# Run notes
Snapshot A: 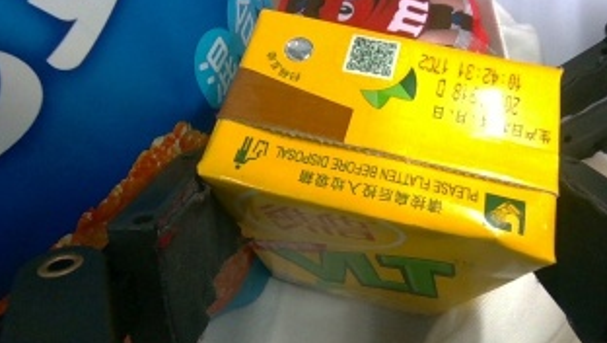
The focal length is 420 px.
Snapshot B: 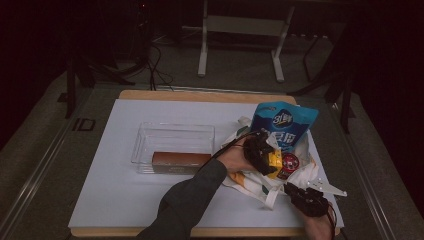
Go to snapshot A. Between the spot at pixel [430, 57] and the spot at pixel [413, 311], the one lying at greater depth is the spot at pixel [413, 311].
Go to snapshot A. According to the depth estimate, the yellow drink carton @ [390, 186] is 0.069 metres from the camera.
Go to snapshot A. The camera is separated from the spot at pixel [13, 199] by 0.065 metres.
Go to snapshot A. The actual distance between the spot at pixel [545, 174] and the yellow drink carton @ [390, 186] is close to 0.027 metres.
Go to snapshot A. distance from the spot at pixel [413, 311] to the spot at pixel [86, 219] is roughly 0.120 metres
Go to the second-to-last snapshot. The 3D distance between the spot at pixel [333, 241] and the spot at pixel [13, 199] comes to 0.054 metres.
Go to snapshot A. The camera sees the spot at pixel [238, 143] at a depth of 0.075 metres.
